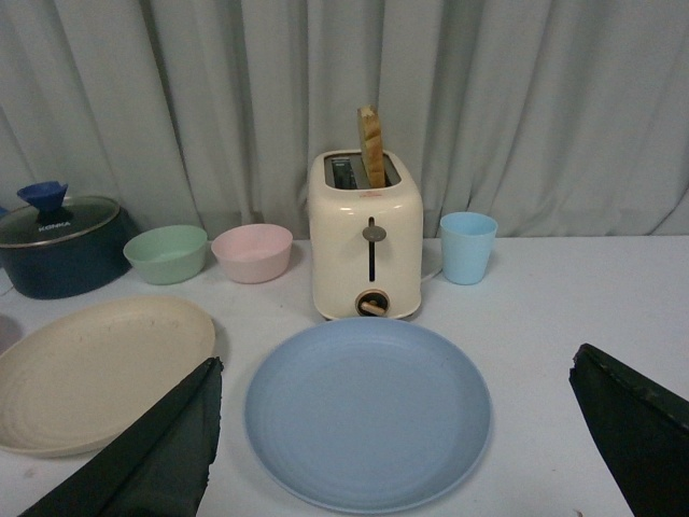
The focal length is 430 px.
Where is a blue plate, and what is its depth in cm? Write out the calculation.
Position in the image: (367, 409)
Edge pixels: (244, 415), (490, 415)
Size in pixels = 490 - 244 = 246 px
Physical size ≈ 21.9 cm
Distance = focal length · physical size / size in pixels = 430 · 21.9 / 246 = 38.3 cm
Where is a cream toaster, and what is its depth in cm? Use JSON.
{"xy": [367, 231], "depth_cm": 44.4}
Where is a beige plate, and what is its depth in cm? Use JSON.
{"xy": [78, 381], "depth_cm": 45.0}
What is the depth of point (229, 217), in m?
0.710
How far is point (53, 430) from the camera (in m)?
0.397
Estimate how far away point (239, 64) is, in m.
0.576
